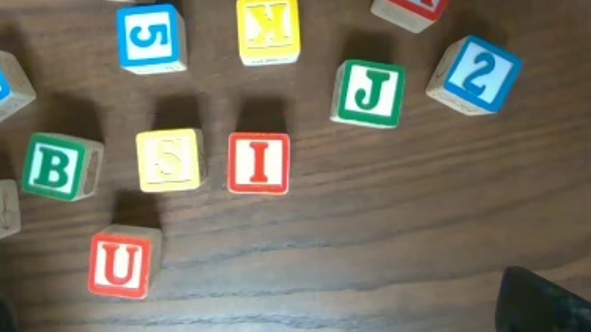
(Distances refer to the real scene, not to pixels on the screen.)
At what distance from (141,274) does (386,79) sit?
0.156 meters

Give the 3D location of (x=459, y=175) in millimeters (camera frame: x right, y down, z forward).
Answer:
(88, 5, 290)

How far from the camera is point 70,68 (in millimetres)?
276

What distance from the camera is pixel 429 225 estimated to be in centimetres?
29.0

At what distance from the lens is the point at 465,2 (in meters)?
0.285

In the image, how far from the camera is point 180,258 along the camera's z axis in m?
0.284

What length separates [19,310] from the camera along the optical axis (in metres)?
0.281

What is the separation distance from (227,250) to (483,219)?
0.140m

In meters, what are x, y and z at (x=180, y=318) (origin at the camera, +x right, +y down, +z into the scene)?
(-0.065, 0.086, 0.286)

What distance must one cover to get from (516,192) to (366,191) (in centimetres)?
8.1

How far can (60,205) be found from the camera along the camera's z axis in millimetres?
279

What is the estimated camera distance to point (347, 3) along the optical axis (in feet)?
0.924

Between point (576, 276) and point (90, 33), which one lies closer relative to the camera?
point (90, 33)

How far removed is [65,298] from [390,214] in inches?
7.42

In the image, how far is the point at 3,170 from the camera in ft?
0.908

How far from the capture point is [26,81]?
0.270 m

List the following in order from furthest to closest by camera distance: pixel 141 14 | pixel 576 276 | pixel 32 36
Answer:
pixel 576 276
pixel 32 36
pixel 141 14

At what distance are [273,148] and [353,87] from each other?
0.162ft

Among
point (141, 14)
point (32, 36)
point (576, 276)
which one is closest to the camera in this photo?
point (141, 14)

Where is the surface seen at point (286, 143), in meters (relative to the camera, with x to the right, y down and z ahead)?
(-0.005, -0.011, 0.254)

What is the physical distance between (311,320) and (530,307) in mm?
210

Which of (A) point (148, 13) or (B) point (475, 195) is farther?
(B) point (475, 195)

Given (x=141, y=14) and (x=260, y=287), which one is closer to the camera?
(x=141, y=14)
